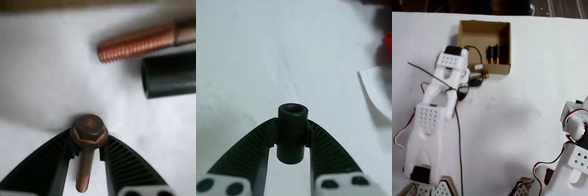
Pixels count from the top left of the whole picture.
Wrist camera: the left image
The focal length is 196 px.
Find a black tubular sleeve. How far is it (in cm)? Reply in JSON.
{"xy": [185, 72], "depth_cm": 8.1}
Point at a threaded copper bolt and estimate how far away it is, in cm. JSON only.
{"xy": [137, 43], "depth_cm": 8.2}
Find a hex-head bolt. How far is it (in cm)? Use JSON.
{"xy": [88, 129], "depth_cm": 10.8}
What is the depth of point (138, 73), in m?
0.10
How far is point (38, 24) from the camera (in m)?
0.09
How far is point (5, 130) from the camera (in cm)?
12.5
